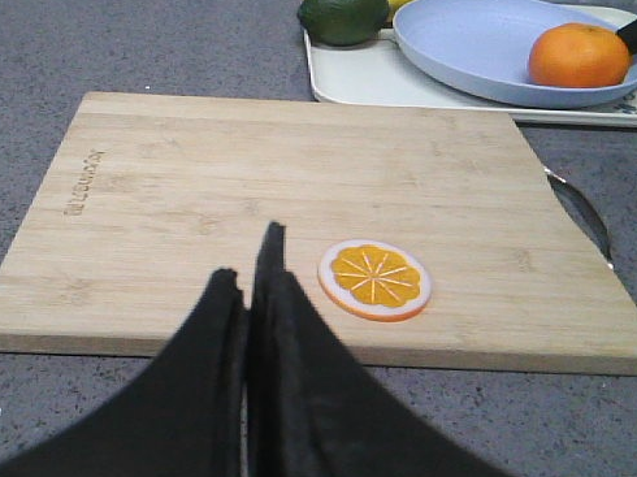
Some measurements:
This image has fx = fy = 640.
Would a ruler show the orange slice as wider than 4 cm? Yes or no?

yes

